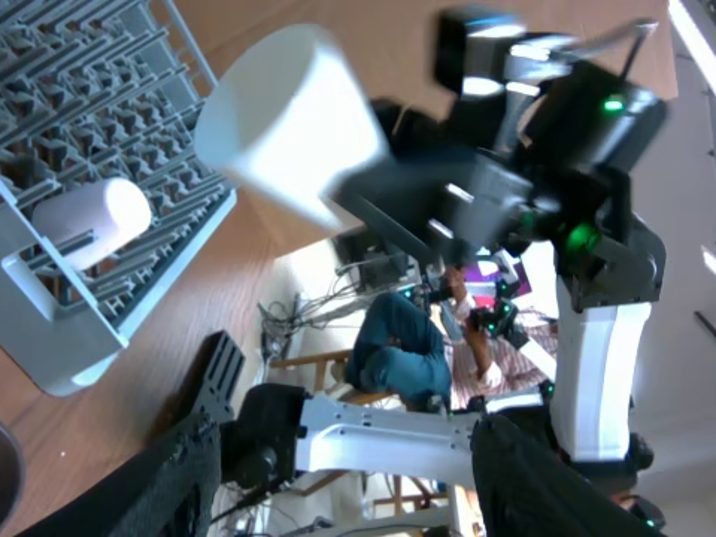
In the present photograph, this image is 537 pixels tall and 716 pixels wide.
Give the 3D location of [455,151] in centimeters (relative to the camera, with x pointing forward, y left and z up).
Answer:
(25.1, -5.0, 6.0)

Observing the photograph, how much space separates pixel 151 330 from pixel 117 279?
93 mm

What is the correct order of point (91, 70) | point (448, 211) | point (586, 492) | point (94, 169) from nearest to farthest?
1. point (586, 492)
2. point (448, 211)
3. point (94, 169)
4. point (91, 70)

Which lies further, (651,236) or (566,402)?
(566,402)

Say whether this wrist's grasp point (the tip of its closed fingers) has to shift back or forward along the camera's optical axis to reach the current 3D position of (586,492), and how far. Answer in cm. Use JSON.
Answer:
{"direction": "back", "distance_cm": 3.0}

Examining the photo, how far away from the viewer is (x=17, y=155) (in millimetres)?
459

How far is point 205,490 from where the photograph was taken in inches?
3.75

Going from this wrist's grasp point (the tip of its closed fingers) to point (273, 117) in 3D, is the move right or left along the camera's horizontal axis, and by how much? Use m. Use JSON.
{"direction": "left", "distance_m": 0.033}

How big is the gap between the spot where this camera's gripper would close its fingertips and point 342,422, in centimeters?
40.7

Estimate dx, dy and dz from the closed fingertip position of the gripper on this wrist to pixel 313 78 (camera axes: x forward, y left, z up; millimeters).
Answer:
(111, 15, 115)

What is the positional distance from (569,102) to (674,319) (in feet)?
14.619

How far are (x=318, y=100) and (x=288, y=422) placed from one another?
0.355 m

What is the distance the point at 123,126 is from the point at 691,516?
19.366 feet

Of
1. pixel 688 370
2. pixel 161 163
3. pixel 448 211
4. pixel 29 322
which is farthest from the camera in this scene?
pixel 688 370

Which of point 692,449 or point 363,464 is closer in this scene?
point 363,464

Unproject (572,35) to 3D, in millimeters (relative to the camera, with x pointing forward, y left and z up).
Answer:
(766, -336, 368)

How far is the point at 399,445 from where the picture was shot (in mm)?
479

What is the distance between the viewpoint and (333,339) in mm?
3268

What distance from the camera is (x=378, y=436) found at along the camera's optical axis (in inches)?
18.88

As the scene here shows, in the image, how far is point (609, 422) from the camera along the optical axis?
17.04 inches

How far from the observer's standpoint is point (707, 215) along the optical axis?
361.9cm

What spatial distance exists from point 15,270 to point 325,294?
3.201 m

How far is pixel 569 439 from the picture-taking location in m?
0.448

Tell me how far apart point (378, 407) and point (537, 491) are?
0.459 m

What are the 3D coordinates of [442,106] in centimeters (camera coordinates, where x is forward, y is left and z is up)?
(83.3, -14.4, 27.7)

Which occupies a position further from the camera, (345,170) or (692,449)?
(692,449)

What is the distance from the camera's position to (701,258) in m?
3.760
